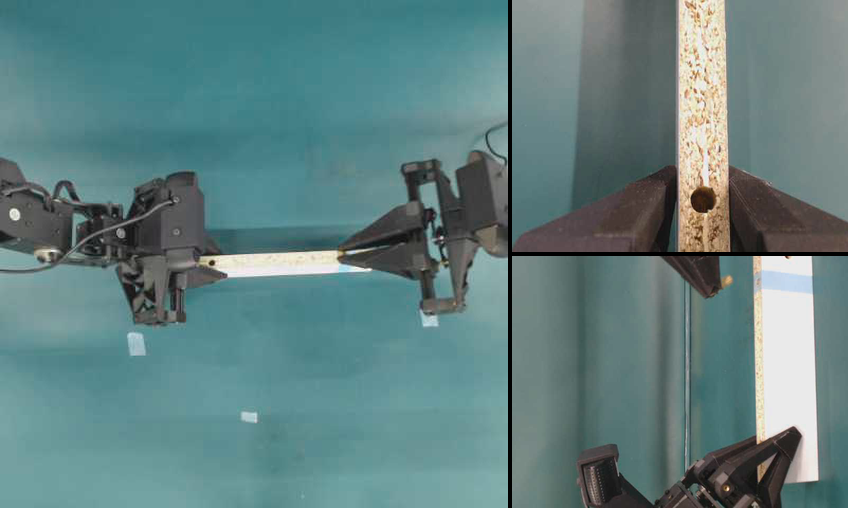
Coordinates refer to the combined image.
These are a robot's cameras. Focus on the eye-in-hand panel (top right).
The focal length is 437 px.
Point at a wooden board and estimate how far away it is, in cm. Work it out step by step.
Location: (703, 104)
Edge pixels: (677, 155), (728, 155)
Size in the image = 728 − 677 = 51 px
Real size ≈ 1.7 cm
Depth = focal length × real size / size in the image = 437 × 1.7 / 51 = 14.6 cm
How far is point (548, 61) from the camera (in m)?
0.189
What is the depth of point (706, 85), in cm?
13.8
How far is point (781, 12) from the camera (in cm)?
20.0
